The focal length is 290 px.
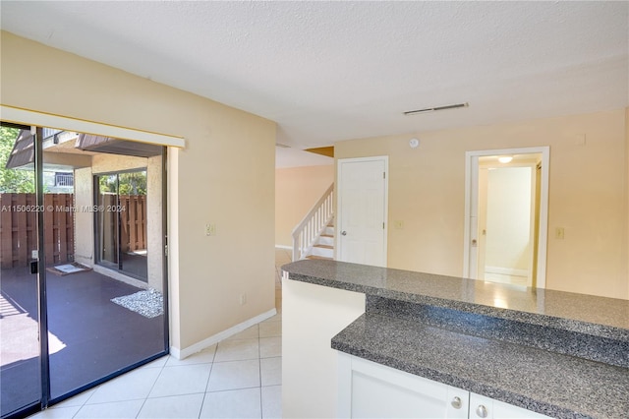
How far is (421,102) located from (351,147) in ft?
5.68

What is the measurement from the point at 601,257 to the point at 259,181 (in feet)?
12.1

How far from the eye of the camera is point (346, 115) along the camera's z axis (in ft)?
10.6

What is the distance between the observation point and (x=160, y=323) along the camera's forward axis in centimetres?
270

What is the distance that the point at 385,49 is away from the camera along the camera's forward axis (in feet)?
5.98

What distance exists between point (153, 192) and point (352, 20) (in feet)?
7.01

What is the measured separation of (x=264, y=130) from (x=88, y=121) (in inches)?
69.1

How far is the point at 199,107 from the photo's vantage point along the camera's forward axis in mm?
2688

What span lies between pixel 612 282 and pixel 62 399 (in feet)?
16.1

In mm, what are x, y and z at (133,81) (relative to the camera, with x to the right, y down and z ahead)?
(-1382, -978, 2227)

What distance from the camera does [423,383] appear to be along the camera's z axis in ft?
3.23

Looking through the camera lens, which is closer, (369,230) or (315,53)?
(315,53)

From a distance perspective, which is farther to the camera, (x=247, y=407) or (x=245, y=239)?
(x=245, y=239)

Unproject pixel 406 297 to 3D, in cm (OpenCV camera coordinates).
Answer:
(40, 38, 126)

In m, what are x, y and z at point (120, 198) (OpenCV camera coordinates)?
(-1.61, -0.09, 2.42)

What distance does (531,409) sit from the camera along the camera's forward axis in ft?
2.66

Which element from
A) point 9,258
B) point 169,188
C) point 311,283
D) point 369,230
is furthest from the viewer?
point 369,230

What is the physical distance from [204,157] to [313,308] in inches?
74.3

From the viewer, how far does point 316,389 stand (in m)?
1.55

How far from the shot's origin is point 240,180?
10.3 ft

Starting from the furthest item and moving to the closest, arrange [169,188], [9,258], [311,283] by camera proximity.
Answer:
[169,188]
[9,258]
[311,283]

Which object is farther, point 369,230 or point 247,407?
point 369,230

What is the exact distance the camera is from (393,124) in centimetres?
358
